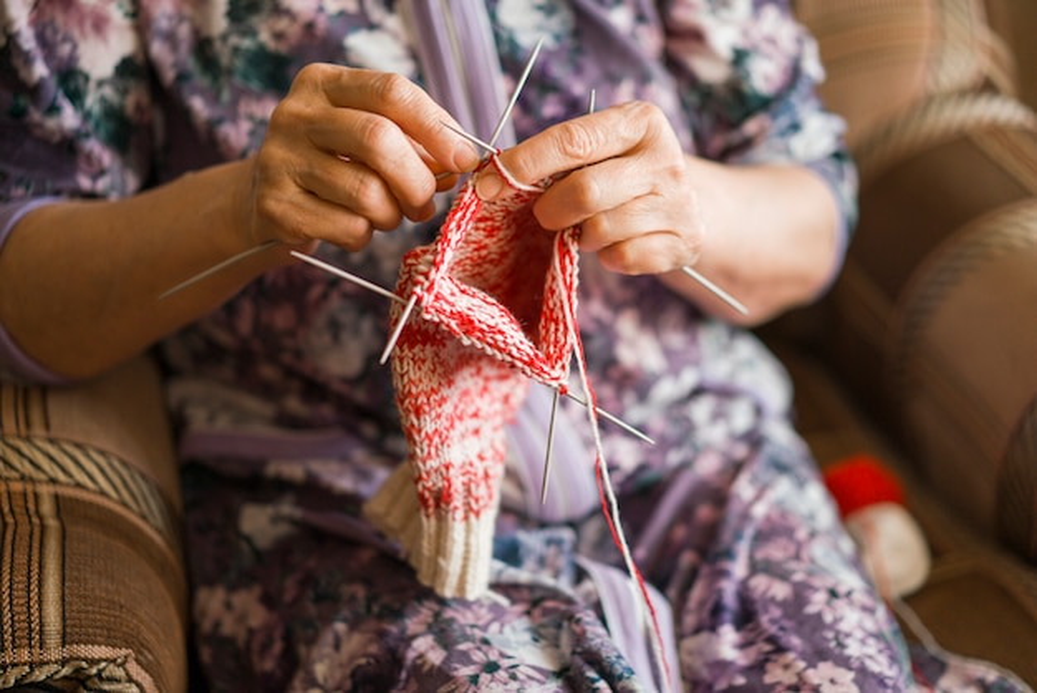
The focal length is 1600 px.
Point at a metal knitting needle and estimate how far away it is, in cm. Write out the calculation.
Position in the image: (557, 392)
Edges: (544, 501), (593, 90)
Apparent span = √((593 - 544)² + (501 - 90)²) = 414 px
Actual span ≈ 19.1 cm
Distance = focal length · actual span / apparent span = 1600 · 19.1 / 414 = 73.8 cm
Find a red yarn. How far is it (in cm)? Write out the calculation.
Position in the image: (862, 484)
Edges: (824, 478), (901, 488)
Apparent span = √((901 - 824)² + (488 - 478)²) = 78 px
Actual span ≈ 5.4 cm
Distance = focal length · actual span / apparent span = 1600 · 5.4 / 78 = 110.8 cm
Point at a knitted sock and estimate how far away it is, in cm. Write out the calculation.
Position in the image: (472, 377)
Edges: (426, 582), (509, 178)
Apparent span = √((509 - 426)² + (582 - 178)²) = 412 px
Actual span ≈ 20.3 cm
Distance = focal length · actual span / apparent span = 1600 · 20.3 / 412 = 78.8 cm
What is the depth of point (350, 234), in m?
0.750
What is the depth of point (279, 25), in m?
0.869
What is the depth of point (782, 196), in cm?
94.9
